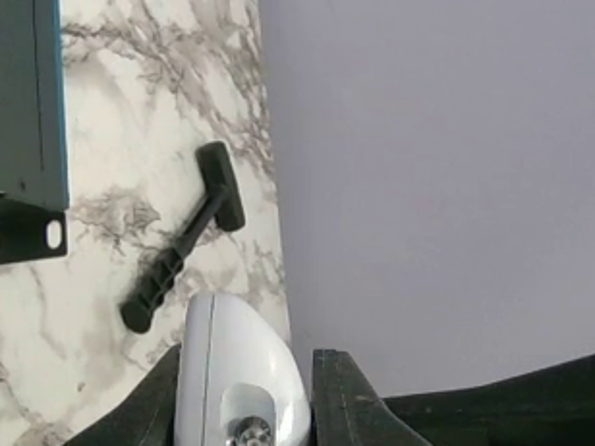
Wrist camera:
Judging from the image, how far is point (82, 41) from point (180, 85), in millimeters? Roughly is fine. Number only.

145

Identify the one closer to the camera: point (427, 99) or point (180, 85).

point (180, 85)

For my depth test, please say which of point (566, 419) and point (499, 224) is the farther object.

point (499, 224)

